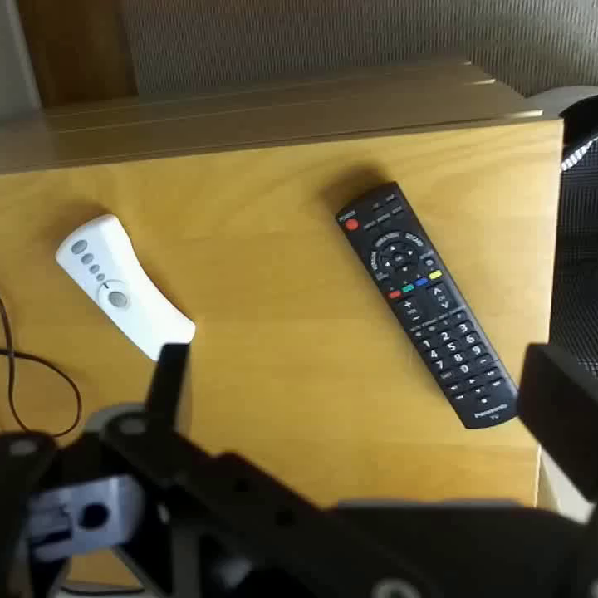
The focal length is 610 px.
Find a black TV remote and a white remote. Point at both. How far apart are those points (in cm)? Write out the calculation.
Black TV remote: pixel (427, 303), depth ≈ 45.5 cm
White remote: pixel (129, 287), depth ≈ 49.3 cm
Offset in the image plane ≈ 23.0 cm
Depth offset = 49.3 - 45.5 = 3.8 cm
Distance = √(offset in the image plane² + depth offset²) = √(23.0² + 3.8²) = 23.3 cm
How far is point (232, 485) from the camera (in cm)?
9.1
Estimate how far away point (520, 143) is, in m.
0.412
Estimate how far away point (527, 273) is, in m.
0.449
